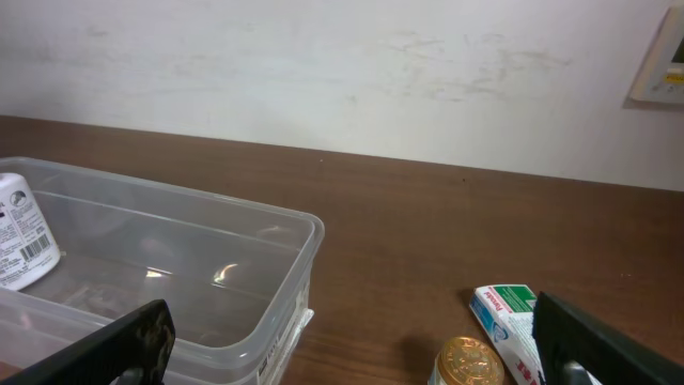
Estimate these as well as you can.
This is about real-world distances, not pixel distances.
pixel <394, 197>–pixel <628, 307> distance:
0.29 metres.
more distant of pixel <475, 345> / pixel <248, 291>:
Pixel <248, 291>.
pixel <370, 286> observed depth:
0.35 metres.
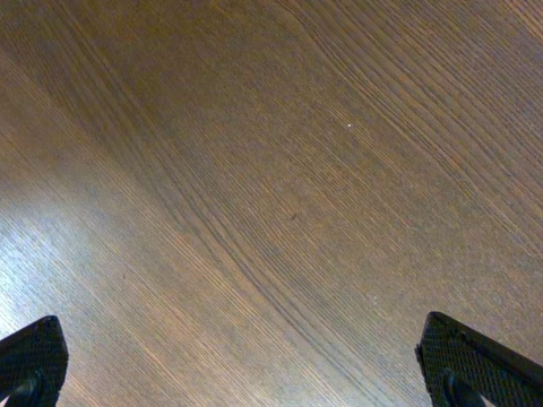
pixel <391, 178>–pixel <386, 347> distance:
0.13 metres.
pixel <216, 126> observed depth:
0.29 metres.
